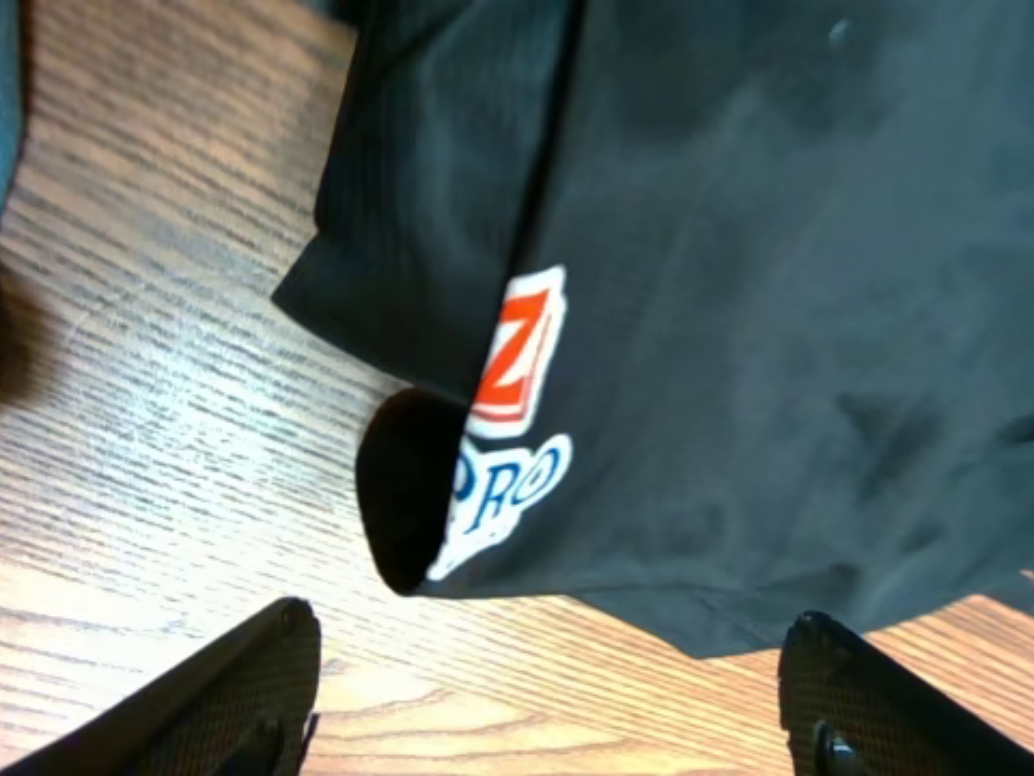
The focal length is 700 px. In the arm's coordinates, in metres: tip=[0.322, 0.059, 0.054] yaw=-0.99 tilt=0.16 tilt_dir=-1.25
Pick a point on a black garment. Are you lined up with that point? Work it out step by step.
Black garment: at (851, 216)
Where the gripper would land: (513, 439)
Error right in the image ≈ 0.072 m
Error up in the image ≈ 0.039 m
Image right, in the arm's axes = (cos(yaw), sin(yaw)) = (cos(-0.99), sin(-0.99)) = (0.549, -0.836)
Image up, in the arm's axes = (-sin(yaw), cos(yaw)) = (0.836, 0.549)
Move = error right · image right + error up · image up = 0.072 · (0.549, -0.836) + 0.039 · (0.836, 0.549) = (0.072, -0.039) m
Target = tip + move = (0.322, 0.059) + (0.072, -0.039) = (0.394, 0.020) m
Distance to move = √(0.072² + (-0.039)²) = 0.082 m
Lined up (within 0.02 m)? 0.082 ≥ 0.02, so no
